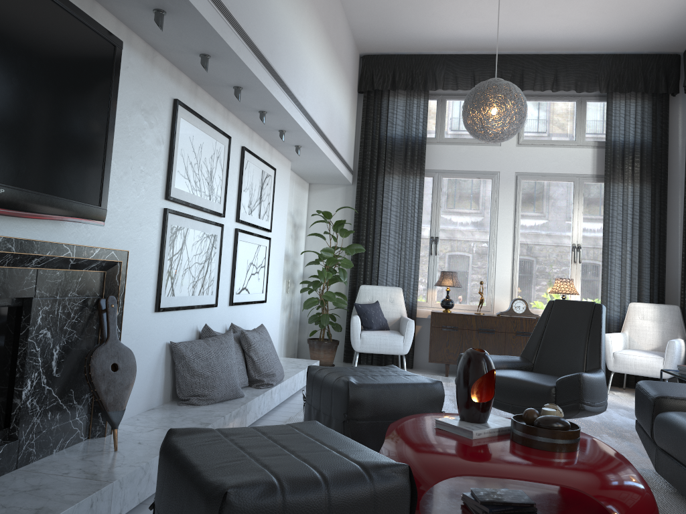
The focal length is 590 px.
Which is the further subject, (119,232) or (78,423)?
(119,232)

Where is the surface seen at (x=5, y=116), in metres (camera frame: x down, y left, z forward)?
(-0.34, 0.99, 1.74)

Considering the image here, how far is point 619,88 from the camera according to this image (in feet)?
19.4

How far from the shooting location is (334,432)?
75.3 inches

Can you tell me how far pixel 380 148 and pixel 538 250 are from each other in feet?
6.38

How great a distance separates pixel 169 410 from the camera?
116 inches

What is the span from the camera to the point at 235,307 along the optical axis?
4.10m

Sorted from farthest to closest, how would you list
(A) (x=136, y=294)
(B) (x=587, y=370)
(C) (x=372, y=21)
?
(C) (x=372, y=21) > (B) (x=587, y=370) > (A) (x=136, y=294)

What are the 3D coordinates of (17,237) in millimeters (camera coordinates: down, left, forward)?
(13, 1086, 1978)

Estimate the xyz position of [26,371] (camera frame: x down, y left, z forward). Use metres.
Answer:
(0.47, 1.07, 2.01)

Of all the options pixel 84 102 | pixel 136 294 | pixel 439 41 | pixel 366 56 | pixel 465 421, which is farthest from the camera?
pixel 366 56

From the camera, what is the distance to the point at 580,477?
1875 millimetres

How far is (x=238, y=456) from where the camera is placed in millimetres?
1562

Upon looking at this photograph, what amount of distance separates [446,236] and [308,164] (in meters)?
1.74

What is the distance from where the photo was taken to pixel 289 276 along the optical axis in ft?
19.3

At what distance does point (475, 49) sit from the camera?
6.10m

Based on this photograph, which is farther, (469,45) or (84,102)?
(469,45)

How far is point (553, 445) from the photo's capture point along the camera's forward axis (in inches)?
81.3

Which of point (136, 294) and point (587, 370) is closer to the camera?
point (136, 294)

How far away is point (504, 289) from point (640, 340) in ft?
4.31

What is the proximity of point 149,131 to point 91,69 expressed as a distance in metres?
0.68

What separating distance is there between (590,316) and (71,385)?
299 cm

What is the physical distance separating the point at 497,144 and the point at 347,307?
2319mm
